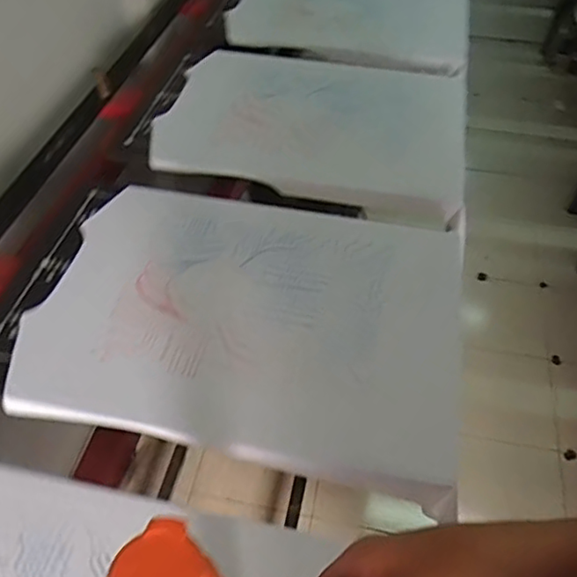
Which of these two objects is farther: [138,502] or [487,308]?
[487,308]

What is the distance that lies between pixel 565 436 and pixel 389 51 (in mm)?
1141

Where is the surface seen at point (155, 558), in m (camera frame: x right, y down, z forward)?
(-0.080, 0.162, 0.361)

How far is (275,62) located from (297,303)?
0.657m

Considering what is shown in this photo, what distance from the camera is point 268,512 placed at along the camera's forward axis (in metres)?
1.559

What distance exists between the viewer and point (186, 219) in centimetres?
91.0

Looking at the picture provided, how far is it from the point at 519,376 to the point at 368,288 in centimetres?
114.6

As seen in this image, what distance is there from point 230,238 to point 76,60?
62.5 cm

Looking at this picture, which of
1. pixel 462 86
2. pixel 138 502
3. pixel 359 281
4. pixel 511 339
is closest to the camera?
pixel 138 502

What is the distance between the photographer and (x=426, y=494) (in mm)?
660

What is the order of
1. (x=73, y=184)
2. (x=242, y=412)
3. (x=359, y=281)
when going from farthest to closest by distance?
(x=73, y=184) → (x=359, y=281) → (x=242, y=412)

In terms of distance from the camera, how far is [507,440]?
1618mm

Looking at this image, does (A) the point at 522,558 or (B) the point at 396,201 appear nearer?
(A) the point at 522,558

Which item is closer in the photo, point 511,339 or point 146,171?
point 146,171

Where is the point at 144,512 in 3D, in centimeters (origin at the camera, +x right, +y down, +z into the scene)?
(-14.5, 22.5, 60.6)

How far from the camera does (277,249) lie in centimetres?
88.5

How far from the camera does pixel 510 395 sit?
5.617 ft

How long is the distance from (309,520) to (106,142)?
1014mm

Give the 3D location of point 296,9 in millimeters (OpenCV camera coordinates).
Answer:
(21, -694, 1498)

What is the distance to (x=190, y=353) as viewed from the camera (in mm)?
749

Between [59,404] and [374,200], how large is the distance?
0.595 metres

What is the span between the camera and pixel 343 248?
0.864m

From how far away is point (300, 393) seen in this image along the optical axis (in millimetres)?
724
